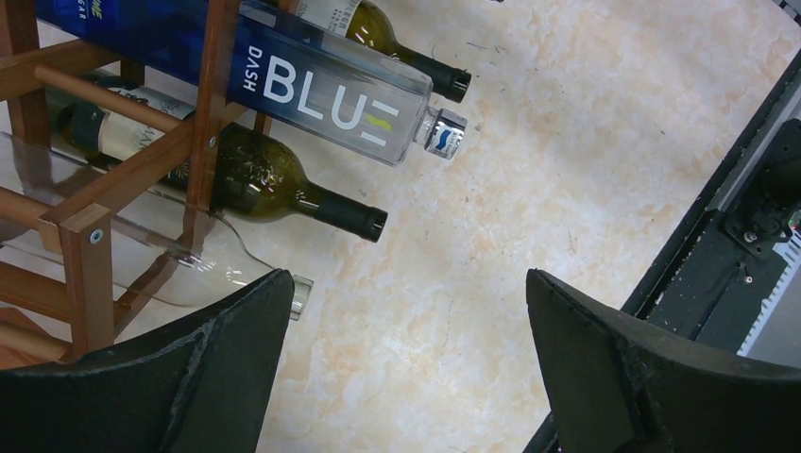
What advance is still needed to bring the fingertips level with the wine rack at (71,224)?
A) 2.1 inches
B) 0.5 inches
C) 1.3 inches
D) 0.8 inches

C) 1.3 inches

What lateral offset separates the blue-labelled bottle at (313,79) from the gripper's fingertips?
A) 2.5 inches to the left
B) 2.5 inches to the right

A) 2.5 inches to the left

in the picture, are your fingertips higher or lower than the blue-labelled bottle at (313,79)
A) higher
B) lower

B) lower

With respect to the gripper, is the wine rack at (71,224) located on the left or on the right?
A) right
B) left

B) left

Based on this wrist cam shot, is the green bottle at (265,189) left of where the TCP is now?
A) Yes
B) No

A) Yes

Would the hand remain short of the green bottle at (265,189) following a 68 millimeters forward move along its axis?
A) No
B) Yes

B) Yes

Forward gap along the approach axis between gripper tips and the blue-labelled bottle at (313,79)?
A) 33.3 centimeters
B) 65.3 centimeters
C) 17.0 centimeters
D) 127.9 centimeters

C) 17.0 centimeters

